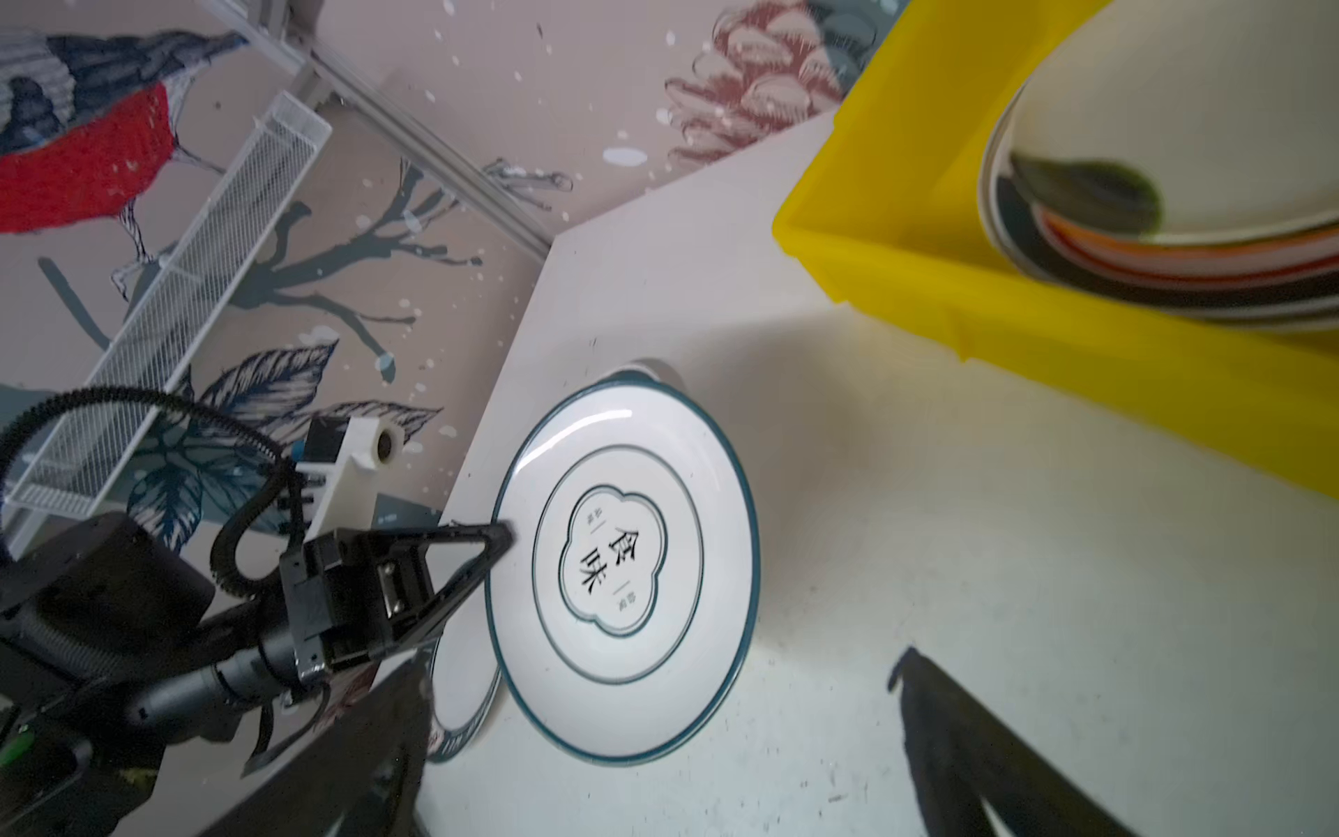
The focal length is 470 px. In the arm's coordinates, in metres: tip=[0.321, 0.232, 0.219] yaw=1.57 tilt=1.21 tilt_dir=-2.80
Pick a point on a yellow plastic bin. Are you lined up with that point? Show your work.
Yellow plastic bin: pixel (876, 222)
Spot straight below the gripper: (947, 726)
Offset right in the image ≈ 0.055 m (measured in the arm's xy plane; from this camera angle, the point appears left of the landing spot)
Offset up in the image ≈ 0.262 m
Image right, in the arm's axes = (cos(yaw), sin(yaw)) = (cos(1.57), sin(1.57)) = (0.001, 1.000)
Image up, in the arm's axes = (-sin(yaw), cos(yaw)) = (-1.000, 0.001)
Move = offset right × image right + offset up × image up = 0.055 × (0.001, 1.000) + 0.262 × (-1.000, 0.001) = (-0.262, 0.055) m
Goal = tip + move = (0.321, 0.232) + (-0.262, 0.055) = (0.059, 0.287) m
Distance to move = √((-0.262)² + 0.055²) = 0.268 m
Lined up (within 0.02 m)? 0.268 ≥ 0.02, so no
